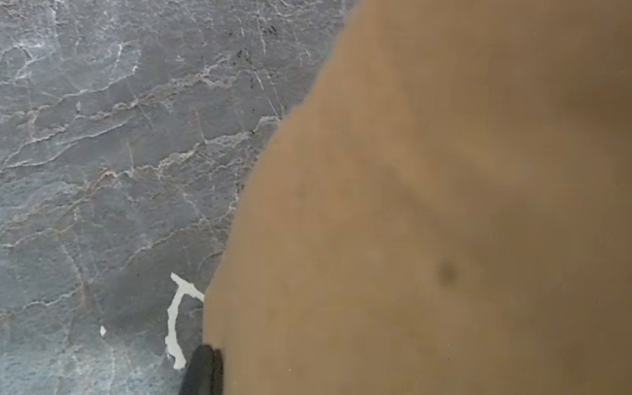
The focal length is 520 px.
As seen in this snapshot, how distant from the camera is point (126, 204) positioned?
16.3 cm

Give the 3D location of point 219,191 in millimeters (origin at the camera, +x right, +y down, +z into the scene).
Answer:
(-32, -3, 171)

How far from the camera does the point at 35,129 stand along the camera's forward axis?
155 millimetres

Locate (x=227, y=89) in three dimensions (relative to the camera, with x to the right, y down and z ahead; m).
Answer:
(-0.031, -0.035, 0.174)

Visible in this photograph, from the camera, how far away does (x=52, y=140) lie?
157mm

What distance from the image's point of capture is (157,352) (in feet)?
0.54

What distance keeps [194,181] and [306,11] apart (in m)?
0.07

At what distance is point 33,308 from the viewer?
15.4cm

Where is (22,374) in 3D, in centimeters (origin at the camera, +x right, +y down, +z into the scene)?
(-8.5, 4.7, 15.3)

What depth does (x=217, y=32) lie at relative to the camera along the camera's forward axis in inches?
6.83

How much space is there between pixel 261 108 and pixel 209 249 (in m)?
0.05

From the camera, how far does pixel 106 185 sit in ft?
0.53

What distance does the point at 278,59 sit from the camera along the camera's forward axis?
0.588 feet

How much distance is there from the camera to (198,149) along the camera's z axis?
0.17 metres
